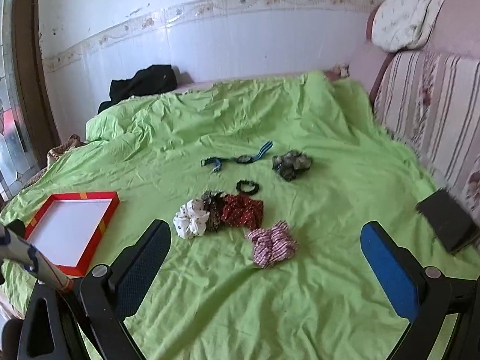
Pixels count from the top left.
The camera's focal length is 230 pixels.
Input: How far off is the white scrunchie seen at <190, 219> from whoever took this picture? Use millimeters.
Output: 391mm.
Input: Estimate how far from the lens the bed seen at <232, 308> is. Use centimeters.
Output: 25.8cm.
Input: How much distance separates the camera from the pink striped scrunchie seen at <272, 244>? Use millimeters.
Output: 346mm.
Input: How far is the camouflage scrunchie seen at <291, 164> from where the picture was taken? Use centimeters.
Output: 51.0cm.
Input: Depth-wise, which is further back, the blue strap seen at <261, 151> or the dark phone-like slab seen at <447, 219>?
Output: The blue strap.
